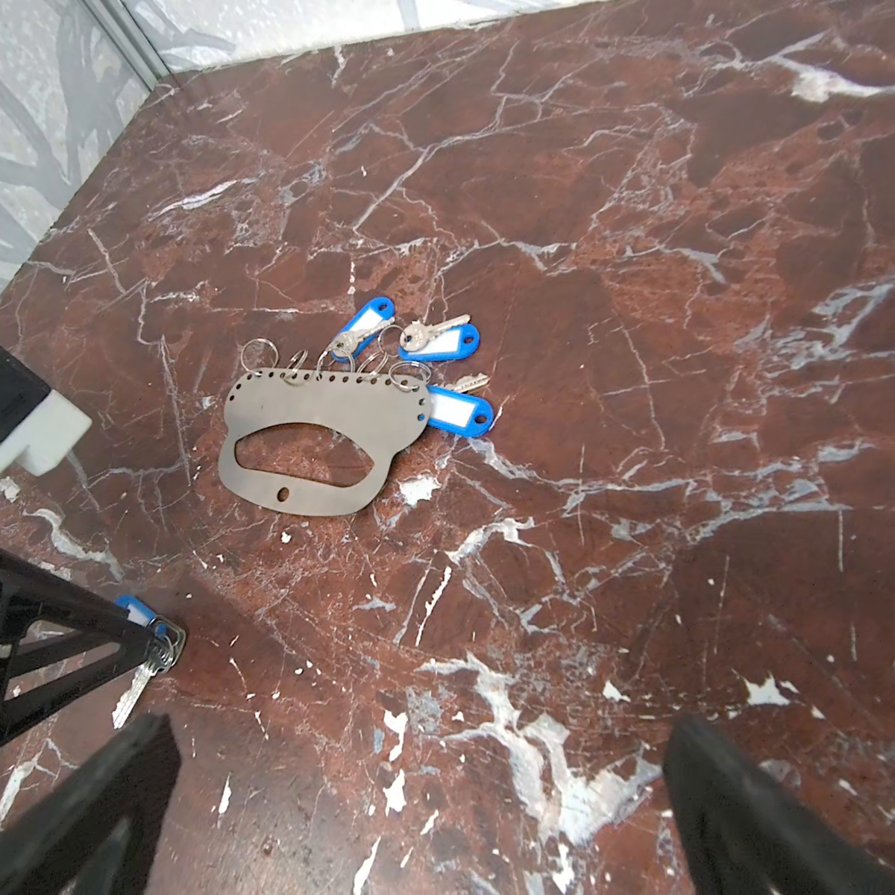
1. Should the robot move its gripper left or right to get away from the marble seen at (781, 234)?
A. right
B. left
B.
2. left or right: which way must the blue tag seen at (453, 346) be moved to line up with the gripper?
A. left
B. right
A.
3. i'm wondering: would 20 inches forward take the fingertips past the blue tag seen at (453, 346)?
A. Yes
B. No
A.
